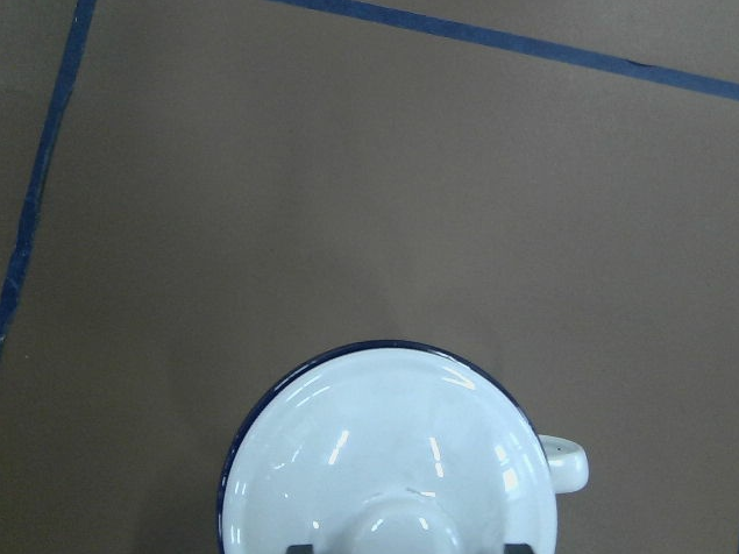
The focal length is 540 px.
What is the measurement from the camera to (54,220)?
0.279m

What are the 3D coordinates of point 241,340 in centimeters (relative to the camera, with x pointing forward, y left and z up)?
(27.9, 6.6, -3.3)

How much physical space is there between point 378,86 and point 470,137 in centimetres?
5.7

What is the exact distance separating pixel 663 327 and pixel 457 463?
0.579ft

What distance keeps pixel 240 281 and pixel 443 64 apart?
0.161 metres

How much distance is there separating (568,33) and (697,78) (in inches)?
3.07

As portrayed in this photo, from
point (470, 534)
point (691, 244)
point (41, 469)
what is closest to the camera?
point (470, 534)

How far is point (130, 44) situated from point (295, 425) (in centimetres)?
23.1

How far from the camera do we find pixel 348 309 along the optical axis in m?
0.283

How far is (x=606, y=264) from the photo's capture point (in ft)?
0.959

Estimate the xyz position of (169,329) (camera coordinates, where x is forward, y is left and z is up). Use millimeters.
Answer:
(278, 103, -27)

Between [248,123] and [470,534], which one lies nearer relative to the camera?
[470,534]

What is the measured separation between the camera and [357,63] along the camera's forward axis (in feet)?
0.967

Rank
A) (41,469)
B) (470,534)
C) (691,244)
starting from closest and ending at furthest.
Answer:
(470,534) < (41,469) < (691,244)

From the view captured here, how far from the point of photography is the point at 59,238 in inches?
10.98

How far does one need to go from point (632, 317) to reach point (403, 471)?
179 mm

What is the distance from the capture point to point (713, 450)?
0.942ft

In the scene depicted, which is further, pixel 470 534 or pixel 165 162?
pixel 165 162

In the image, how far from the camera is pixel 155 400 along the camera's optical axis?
27.4 centimetres

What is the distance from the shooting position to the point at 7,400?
27.1 cm

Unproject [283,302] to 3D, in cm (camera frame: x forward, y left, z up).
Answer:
(28.2, 4.5, -1.3)

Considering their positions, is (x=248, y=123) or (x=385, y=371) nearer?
(x=385, y=371)

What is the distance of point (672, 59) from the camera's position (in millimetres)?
305
